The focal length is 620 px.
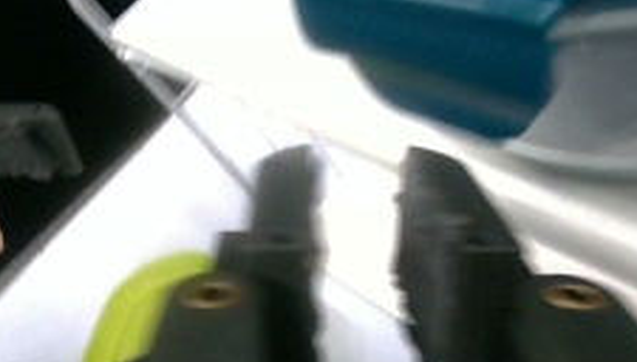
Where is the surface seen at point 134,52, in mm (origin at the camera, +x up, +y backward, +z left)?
(56, -264, 80)

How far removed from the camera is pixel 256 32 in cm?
22.6

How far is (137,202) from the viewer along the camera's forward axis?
1.714ft

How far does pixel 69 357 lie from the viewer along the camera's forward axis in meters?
0.450

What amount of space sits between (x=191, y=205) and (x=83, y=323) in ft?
0.399

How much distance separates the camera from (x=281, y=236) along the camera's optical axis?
0.081 metres

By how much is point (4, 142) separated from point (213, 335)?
169mm

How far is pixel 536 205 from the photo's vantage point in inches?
13.55

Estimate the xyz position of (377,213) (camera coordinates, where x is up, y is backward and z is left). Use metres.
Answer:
(-0.020, -0.387, -0.037)

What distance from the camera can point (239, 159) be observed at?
1.634ft

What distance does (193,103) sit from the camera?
57.3 cm

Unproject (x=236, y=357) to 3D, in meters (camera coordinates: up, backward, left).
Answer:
(-0.018, -0.063, 0.009)

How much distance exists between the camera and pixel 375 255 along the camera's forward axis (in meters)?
0.371

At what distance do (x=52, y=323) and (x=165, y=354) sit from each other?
1.542 feet

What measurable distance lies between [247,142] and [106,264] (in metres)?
0.152

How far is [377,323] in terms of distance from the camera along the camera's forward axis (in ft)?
1.177
